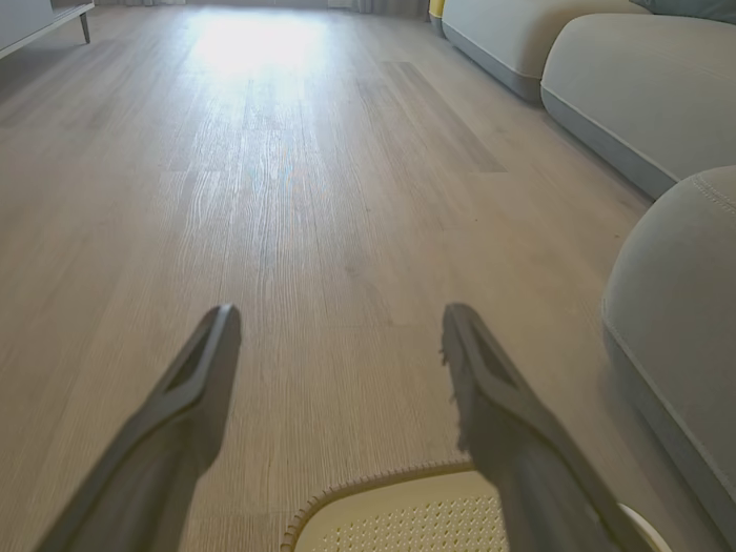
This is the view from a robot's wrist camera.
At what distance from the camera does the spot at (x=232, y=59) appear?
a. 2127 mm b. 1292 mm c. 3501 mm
a

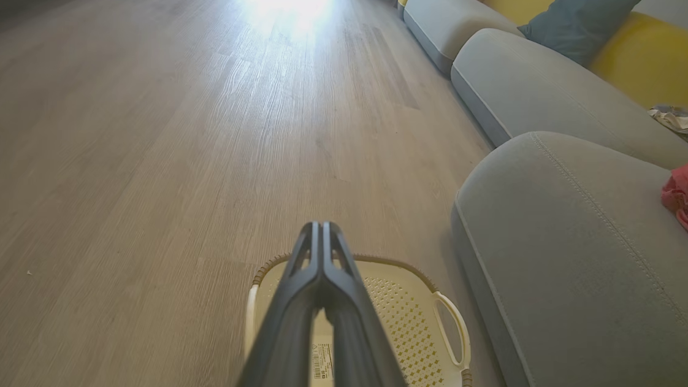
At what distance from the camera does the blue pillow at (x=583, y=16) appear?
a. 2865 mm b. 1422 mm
b

